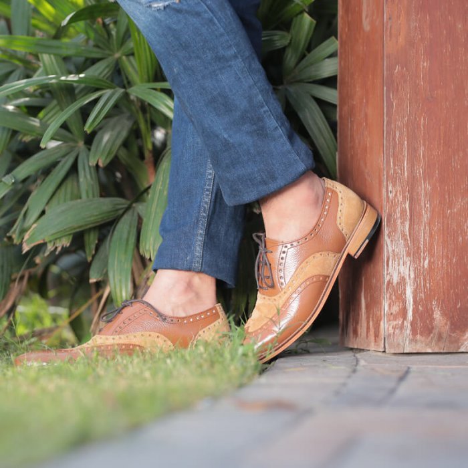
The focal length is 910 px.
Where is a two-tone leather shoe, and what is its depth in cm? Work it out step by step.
Pixel: (141, 333)
Opposite edges: (15, 359), (225, 317)
Apparent size = sqrt((225 - 15)^2 + (359 - 317)^2) = 214 px
Actual size: about 29.5 cm
Depth = focal length * actual size / apparent size = 910 * 29.5 / 214 = 125.4 cm
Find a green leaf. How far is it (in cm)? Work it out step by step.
Pixel: (87, 193)
Opposite edges: (85, 146), (91, 257)
Apparent size = sqrt((91 - 85)^2 + (257 - 146)^2) = 111 px
Actual size: about 19.9 cm
Depth = focal length * actual size / apparent size = 910 * 19.9 / 111 = 163.1 cm
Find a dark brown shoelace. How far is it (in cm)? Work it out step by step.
Pixel: (125, 304)
Opposite edges: (102, 314), (152, 306)
Apparent size = sqrt((152 - 102)^2 + (314 - 306)^2) = 51 px
Actual size: about 7.2 cm
Depth = focal length * actual size / apparent size = 910 * 7.2 / 51 = 128.5 cm
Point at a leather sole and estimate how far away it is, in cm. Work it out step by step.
Pixel: (348, 249)
Opposite edges: (265, 362), (376, 210)
Apparent size = sqrt((376 - 265)^2 + (362 - 210)^2) = 188 px
Actual size: about 25.1 cm
Depth = focal length * actual size / apparent size = 910 * 25.1 / 188 = 121.5 cm
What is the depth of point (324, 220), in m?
1.22
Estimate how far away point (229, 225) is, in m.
1.29
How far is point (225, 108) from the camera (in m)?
1.15
